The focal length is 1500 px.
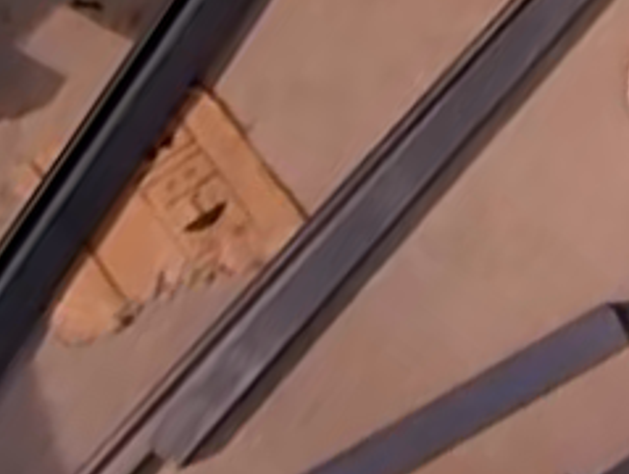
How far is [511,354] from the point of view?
3.200ft

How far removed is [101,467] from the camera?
3.154 ft

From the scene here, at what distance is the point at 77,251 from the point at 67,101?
0.387 ft

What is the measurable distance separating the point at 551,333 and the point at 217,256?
0.746ft

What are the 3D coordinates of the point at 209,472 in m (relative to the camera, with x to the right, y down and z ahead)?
(-0.068, 0.153, 0.969)

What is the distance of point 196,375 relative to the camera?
96.6 centimetres

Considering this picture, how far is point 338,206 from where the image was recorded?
3.238ft

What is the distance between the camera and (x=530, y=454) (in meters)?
0.95

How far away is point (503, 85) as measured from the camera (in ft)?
3.31

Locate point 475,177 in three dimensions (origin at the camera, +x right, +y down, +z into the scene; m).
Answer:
(0.108, -0.040, 1.005)

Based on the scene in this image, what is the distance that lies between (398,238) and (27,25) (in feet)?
1.00

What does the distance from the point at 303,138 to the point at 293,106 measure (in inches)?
0.95

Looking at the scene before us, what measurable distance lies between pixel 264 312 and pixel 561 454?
21.2 centimetres

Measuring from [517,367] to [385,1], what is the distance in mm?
275

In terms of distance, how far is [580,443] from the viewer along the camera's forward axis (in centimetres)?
94.8

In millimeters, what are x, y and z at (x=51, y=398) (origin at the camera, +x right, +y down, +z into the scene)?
(-172, 106, 988)

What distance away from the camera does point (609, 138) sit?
1006 mm

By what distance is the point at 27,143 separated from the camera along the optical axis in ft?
3.42
